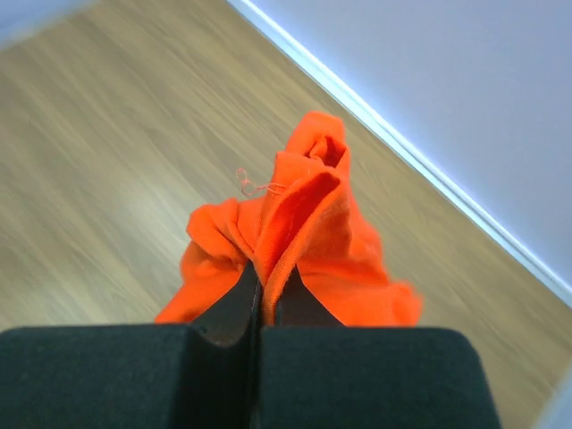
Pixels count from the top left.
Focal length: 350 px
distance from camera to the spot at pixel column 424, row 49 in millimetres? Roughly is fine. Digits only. 523
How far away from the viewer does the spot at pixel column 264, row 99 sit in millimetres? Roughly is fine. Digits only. 664
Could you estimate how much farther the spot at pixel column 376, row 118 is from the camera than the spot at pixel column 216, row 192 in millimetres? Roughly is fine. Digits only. 92
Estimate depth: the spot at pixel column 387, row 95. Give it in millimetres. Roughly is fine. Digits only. 636
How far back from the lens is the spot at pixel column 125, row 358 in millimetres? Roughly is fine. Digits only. 32
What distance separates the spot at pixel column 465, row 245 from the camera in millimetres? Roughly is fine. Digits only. 608
